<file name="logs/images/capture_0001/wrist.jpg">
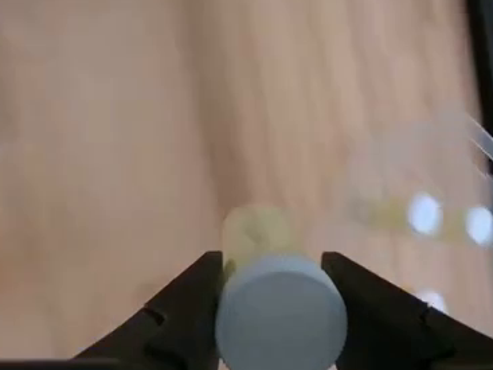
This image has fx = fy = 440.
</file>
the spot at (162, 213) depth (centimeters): 27.6
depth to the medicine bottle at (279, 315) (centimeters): 8.1
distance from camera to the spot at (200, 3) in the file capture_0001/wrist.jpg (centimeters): 29.4
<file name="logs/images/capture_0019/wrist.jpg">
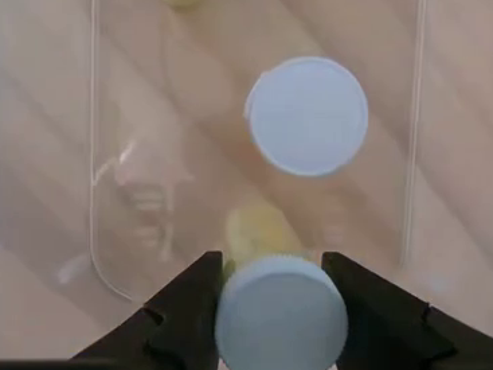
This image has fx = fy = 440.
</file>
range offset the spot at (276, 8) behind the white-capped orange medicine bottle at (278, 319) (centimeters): 7.6
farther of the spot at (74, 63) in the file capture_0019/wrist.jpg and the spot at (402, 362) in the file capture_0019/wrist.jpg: spot at (74, 63) in the file capture_0019/wrist.jpg
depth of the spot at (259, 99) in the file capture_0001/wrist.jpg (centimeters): 30.9
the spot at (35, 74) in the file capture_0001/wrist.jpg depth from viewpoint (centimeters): 24.9
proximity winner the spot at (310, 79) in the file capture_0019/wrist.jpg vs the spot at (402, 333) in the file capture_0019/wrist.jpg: spot at (402, 333) in the file capture_0019/wrist.jpg
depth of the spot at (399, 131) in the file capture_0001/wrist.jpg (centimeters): 36.1
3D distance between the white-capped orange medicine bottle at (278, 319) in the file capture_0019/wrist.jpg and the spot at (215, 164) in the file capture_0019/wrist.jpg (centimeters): 8.7
